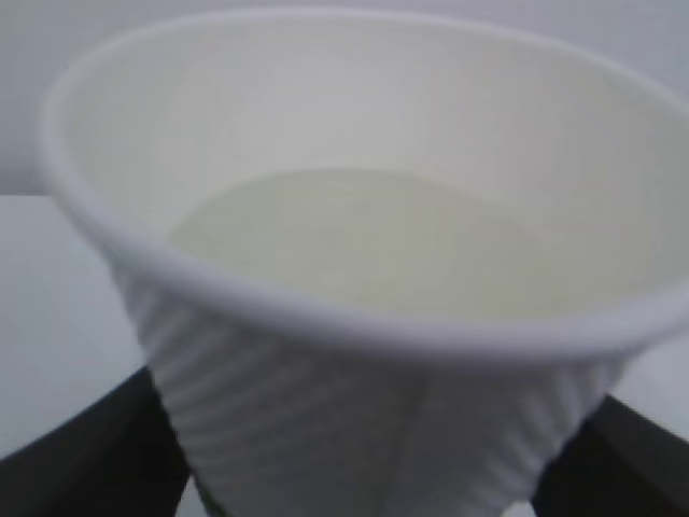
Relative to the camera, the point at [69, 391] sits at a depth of seventeen centimetres.
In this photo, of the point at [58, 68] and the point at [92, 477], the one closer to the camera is the point at [92, 477].
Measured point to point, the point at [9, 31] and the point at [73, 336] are thirteen centimetres apart.
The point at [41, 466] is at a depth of seven centimetres.
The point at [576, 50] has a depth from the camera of twenty-four centimetres.
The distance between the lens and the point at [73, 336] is eighteen centimetres.
